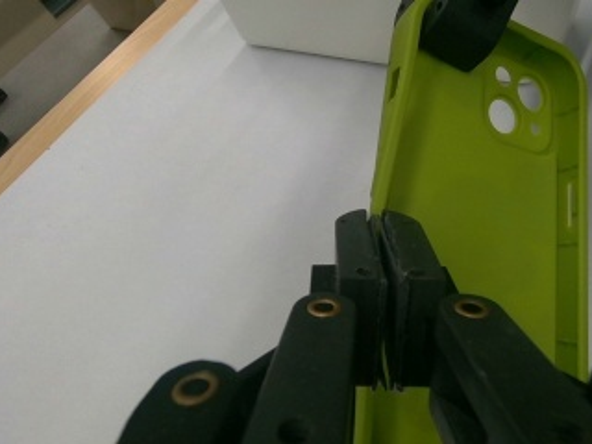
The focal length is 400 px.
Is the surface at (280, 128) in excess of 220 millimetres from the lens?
Yes
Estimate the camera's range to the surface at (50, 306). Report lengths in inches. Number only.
11.4
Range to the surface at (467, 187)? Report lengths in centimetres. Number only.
13.4
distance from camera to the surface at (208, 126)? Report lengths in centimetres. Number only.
33.5
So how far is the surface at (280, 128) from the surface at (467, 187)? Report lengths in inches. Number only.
7.7
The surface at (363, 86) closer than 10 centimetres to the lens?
No
